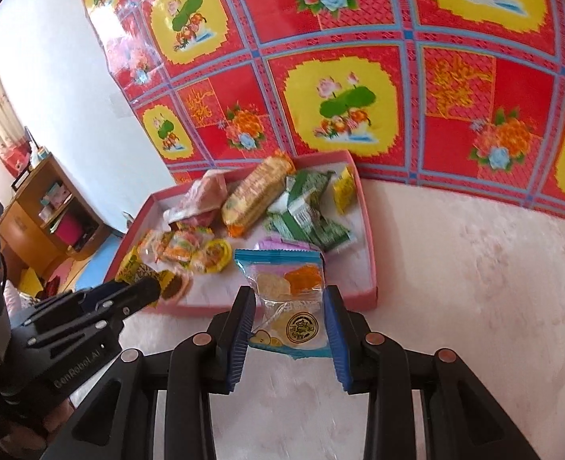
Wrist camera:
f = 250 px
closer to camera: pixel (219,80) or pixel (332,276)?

pixel (332,276)

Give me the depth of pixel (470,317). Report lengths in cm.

13.1

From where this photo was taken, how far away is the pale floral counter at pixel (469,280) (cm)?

14.9

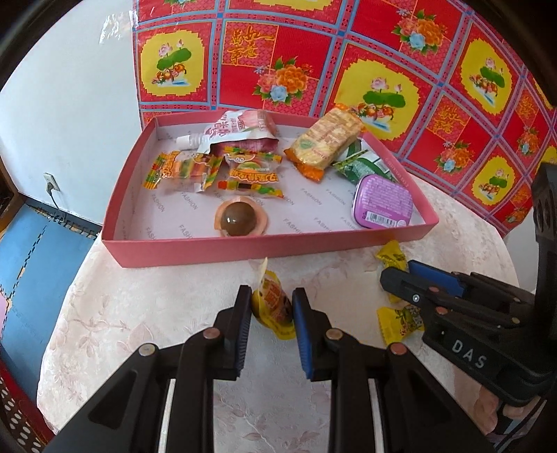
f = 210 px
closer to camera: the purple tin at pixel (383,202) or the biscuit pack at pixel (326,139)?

purple tin

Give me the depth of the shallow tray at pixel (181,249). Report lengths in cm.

11.2

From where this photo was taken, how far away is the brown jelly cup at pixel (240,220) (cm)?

14.3

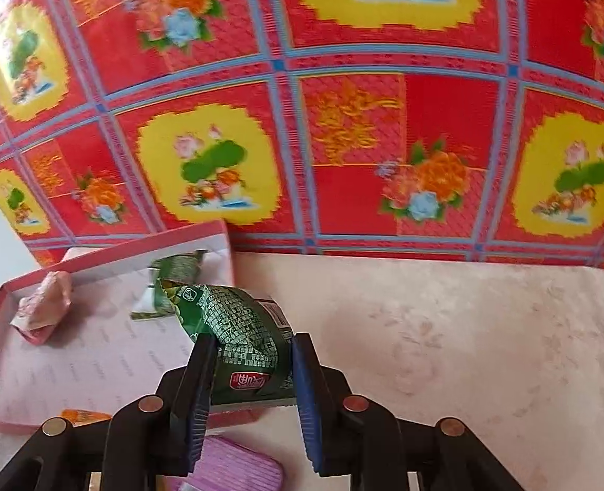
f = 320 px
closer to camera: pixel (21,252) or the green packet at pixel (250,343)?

green packet at pixel (250,343)

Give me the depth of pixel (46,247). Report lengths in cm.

34.7

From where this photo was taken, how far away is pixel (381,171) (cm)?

21.7

